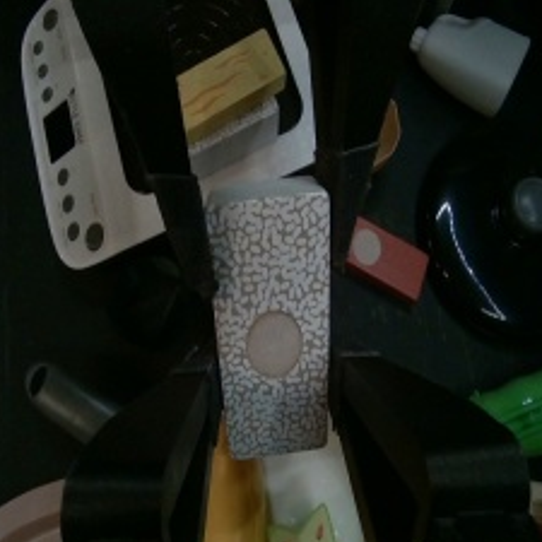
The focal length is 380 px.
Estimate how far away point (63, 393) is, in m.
0.195
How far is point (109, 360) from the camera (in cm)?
23.6
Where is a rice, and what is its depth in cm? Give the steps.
Pixel: (271, 336)
Edge pixels: (215, 319), (328, 319)
Apparent span = 328 − 215 = 113 px
Physical span ≈ 3.6 cm
Distance from the camera = focal length × physical span / apparent span = 380 × 3.6 / 113 = 12.1 cm
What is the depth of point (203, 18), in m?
0.237
